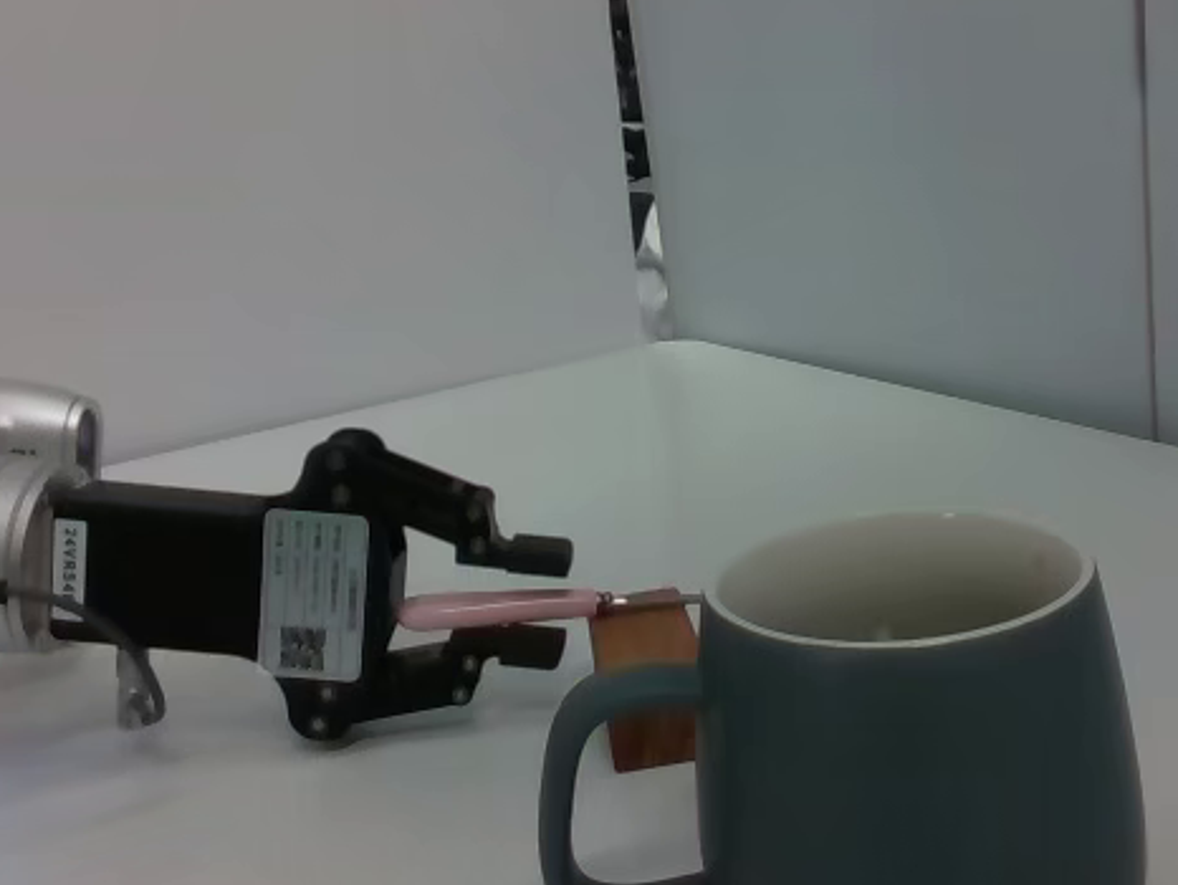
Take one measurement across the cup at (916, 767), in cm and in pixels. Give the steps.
Actual size: about 11.9 cm
Edges: (544, 767), (1136, 767)
Apparent size = 1136 - 544 = 592 px
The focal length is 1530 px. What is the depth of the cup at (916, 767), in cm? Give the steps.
Depth = focal length * actual size / apparent size = 1530 * 11.9 / 592 = 30.8 cm
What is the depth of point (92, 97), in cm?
81.7
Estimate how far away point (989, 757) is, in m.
0.286
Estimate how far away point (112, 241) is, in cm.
83.6
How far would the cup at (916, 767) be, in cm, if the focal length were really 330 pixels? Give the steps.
Depth = focal length * actual size / apparent size = 330 * 11.9 / 592 = 6.6 cm
